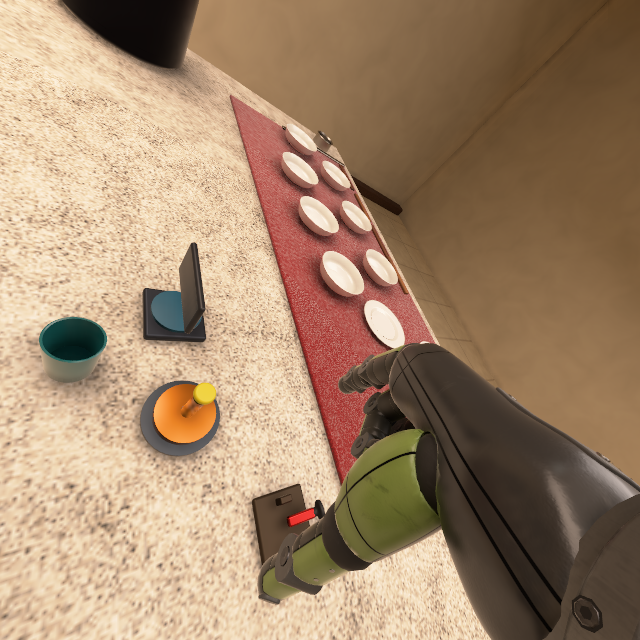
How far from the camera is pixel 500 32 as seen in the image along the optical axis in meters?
3.466

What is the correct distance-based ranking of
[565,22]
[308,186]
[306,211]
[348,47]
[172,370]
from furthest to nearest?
[565,22]
[348,47]
[308,186]
[306,211]
[172,370]

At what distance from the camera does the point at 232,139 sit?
1131mm

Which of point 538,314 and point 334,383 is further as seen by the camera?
point 538,314

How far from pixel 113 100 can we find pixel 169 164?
0.783 feet

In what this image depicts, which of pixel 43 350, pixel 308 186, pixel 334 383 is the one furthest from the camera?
pixel 308 186

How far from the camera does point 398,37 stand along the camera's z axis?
10.564 feet

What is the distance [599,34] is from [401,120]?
2.400m

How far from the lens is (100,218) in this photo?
1.978ft

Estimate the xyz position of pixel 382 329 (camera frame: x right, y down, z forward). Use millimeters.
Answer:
(218, 33, 1022)

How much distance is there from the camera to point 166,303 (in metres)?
0.556

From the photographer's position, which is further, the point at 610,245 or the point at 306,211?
the point at 610,245

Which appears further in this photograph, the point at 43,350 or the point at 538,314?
the point at 538,314

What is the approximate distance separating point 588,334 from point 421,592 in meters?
3.993

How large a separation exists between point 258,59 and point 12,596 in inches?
159.84

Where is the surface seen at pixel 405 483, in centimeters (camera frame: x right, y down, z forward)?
(2.5, 4.8, 8.5)

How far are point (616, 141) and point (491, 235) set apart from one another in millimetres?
1504

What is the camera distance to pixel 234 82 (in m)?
1.460

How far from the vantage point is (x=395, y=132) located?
4177 millimetres

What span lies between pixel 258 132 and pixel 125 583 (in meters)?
1.468

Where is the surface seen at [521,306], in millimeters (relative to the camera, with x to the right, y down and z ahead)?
(2661, -178, 3870)

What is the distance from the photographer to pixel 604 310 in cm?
327.1

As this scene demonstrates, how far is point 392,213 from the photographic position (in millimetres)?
5321
